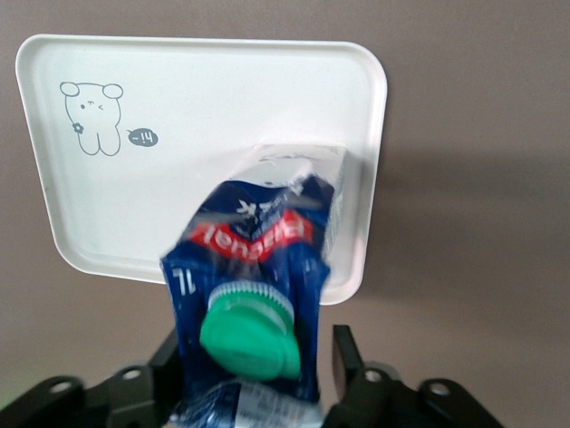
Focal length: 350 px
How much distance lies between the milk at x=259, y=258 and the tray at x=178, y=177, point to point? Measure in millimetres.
Around 228 mm, point to point.
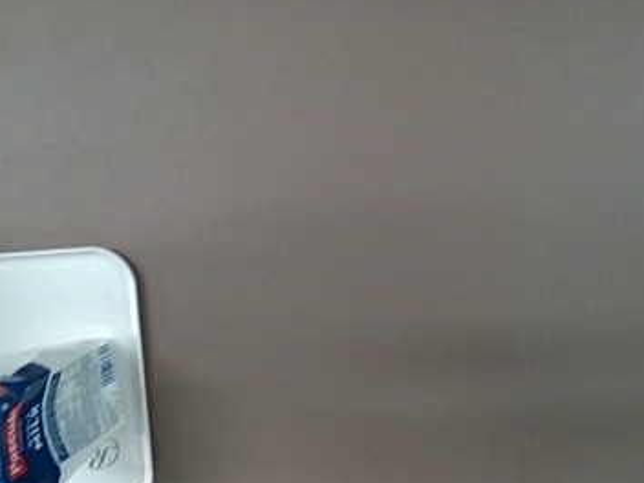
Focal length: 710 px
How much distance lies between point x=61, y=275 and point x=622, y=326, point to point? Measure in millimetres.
Around 445 mm, point to point.
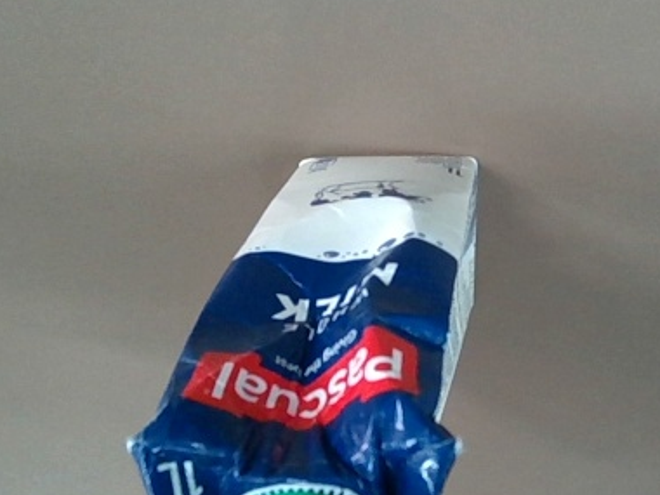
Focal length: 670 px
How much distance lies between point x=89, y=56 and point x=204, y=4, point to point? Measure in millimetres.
Around 54 mm, point to point.
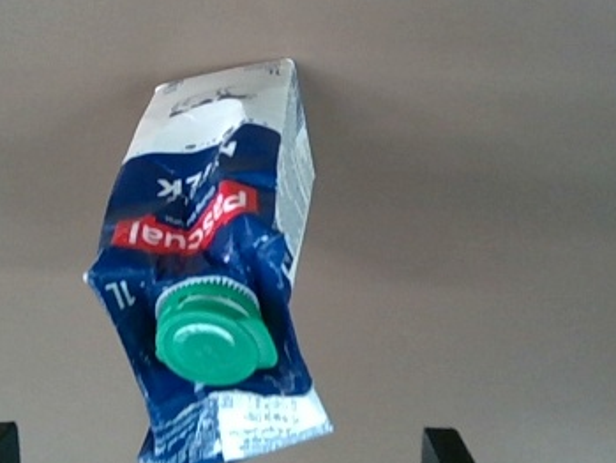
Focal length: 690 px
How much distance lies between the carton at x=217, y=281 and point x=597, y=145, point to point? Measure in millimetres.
Around 267 mm, point to point.
